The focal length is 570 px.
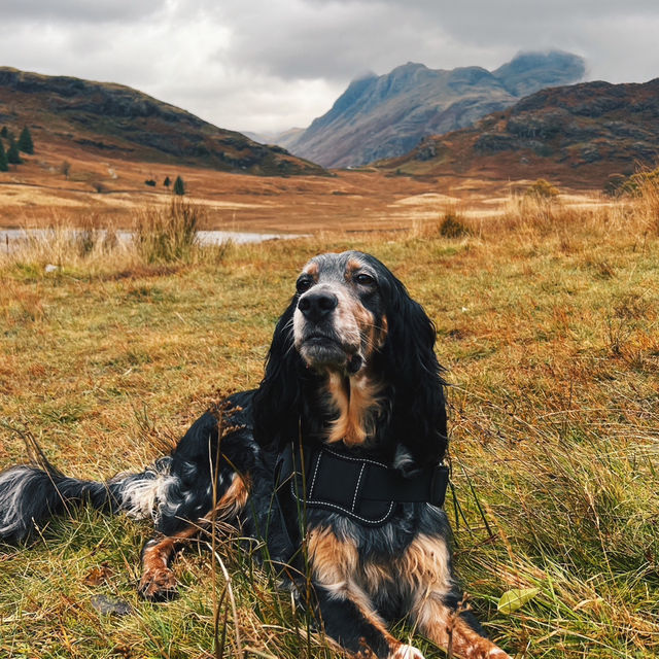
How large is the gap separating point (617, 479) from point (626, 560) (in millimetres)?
445

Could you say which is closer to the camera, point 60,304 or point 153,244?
point 60,304

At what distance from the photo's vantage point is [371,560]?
7.39 feet

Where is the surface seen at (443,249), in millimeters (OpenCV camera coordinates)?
(2323, -1629, 11695)

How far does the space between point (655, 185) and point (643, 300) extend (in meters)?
5.66

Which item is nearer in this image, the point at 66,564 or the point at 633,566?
the point at 633,566

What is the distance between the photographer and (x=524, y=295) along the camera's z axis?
744cm

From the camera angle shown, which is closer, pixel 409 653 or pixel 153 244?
pixel 409 653

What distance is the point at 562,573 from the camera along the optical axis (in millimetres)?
2162

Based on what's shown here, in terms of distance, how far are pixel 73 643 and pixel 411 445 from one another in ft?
5.00

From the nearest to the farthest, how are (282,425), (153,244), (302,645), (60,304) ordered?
1. (302,645)
2. (282,425)
3. (60,304)
4. (153,244)

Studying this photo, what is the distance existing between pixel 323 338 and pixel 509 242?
9523 millimetres

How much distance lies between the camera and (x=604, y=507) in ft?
7.86

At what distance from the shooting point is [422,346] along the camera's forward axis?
2611 mm

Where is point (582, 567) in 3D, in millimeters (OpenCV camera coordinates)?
(985, 929, 2232)

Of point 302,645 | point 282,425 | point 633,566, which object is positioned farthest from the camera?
point 282,425

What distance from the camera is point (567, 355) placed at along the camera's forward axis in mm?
4961

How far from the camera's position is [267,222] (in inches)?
1797

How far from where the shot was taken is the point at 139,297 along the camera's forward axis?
10258 mm

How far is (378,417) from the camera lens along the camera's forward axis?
8.21ft

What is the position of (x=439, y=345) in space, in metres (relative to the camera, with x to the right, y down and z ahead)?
(1.18, 0.17, 6.18)

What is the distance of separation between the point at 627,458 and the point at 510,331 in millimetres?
3405

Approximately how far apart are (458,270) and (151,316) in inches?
202
